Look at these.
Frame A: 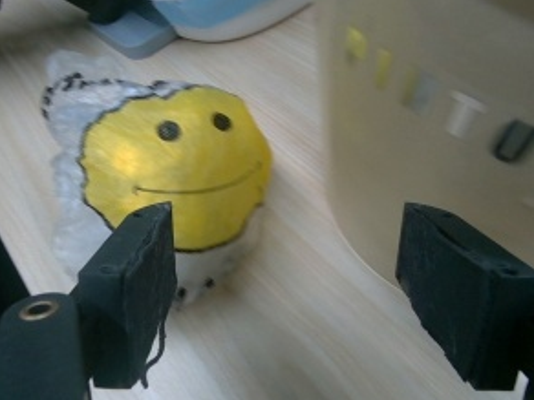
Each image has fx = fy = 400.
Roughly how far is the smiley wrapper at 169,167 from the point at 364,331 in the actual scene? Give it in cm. 9.7 centimeters
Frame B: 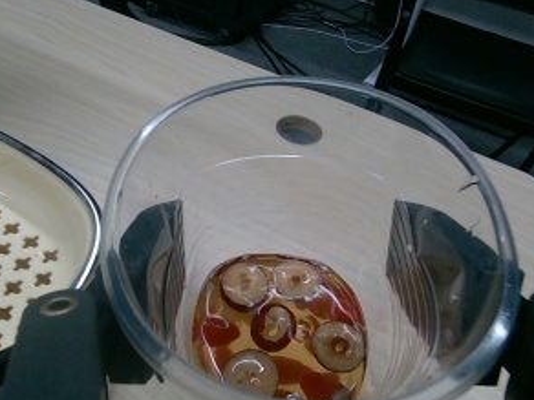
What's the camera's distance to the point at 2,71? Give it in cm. 42.0 centimeters
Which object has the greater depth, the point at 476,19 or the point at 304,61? the point at 304,61
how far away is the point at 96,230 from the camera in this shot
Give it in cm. 14.5 centimeters
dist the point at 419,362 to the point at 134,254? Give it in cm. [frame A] 12.2 centimeters
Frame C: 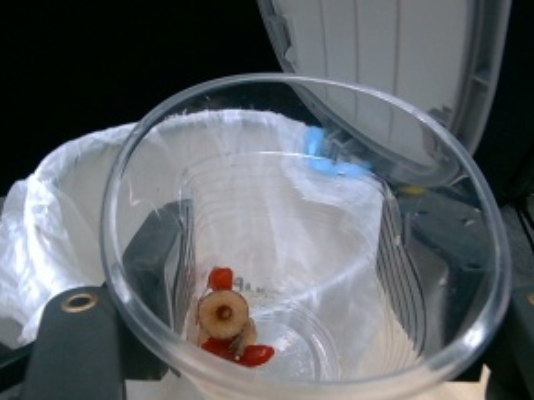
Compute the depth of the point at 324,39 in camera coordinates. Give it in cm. 25.7 centimeters
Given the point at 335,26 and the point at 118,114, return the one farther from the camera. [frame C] the point at 118,114
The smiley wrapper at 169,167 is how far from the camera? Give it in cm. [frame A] 13.5 centimeters
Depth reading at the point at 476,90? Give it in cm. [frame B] 99.6 centimeters
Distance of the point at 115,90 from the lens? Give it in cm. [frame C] 94.2 centimeters
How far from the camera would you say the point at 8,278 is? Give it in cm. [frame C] 19.1 centimeters
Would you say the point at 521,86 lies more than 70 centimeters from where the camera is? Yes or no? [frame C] yes
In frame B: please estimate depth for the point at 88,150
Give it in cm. 35.9 centimeters
